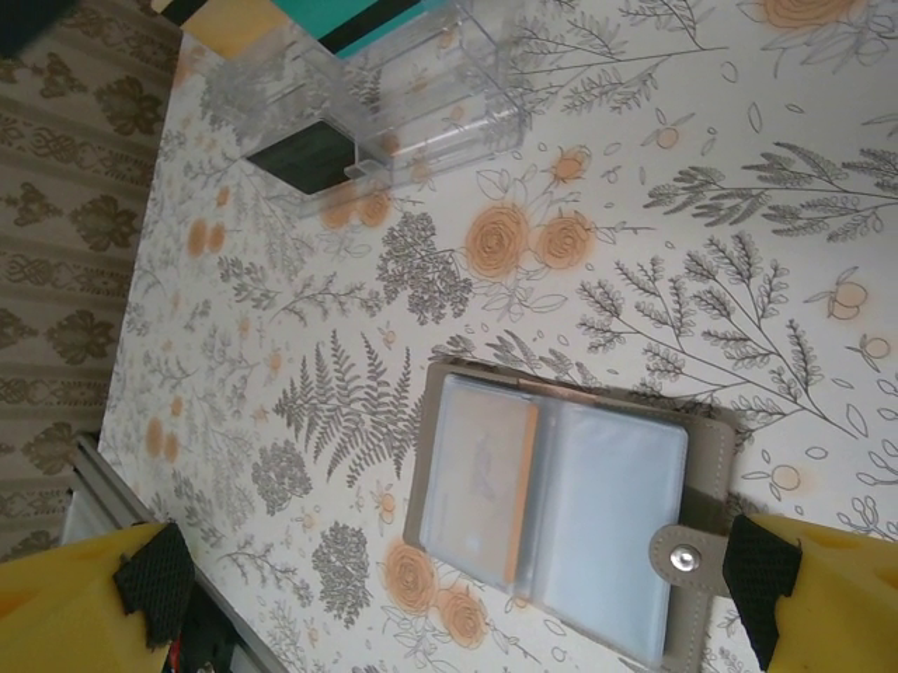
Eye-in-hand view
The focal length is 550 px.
Query: Length of the orange-edged credit card at (479, 478) (longest side)? (Unit: millimeters) Number only.
Result: 93
Query: How much distance separates the camera from the card holder at (605, 491)? (Unit: millimeters) Number only.
Result: 228
Query: How far do you reckon the card holder at (605, 491) is from the orange-edged credit card at (479, 478)? (Unit: millimeters) Number only.
Result: 68
Query: What's the distance to the orange-edged credit card at (479, 478) from the camera position? (Unit: millimeters) Number only.
Result: 274
